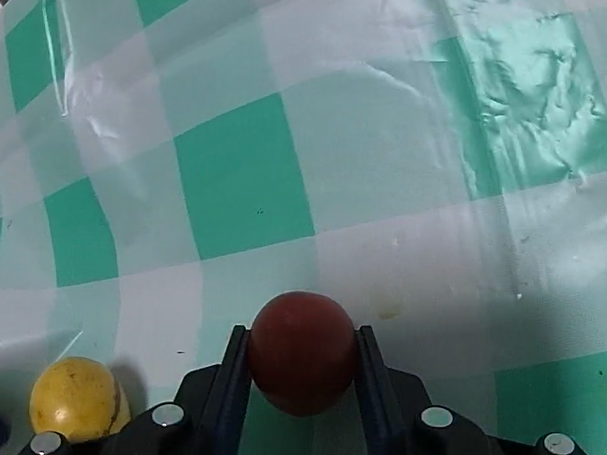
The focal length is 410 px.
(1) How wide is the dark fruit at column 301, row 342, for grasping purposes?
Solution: The width across the dark fruit at column 301, row 342 works out to 30mm.
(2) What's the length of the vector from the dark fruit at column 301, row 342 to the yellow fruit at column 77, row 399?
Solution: Between the dark fruit at column 301, row 342 and the yellow fruit at column 77, row 399, the distance is 90mm.
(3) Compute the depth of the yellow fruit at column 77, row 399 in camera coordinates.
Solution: From where the picture was taken, the yellow fruit at column 77, row 399 is about 124mm away.
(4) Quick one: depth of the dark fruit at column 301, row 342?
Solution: From the look of it, the dark fruit at column 301, row 342 is 104mm from the camera.
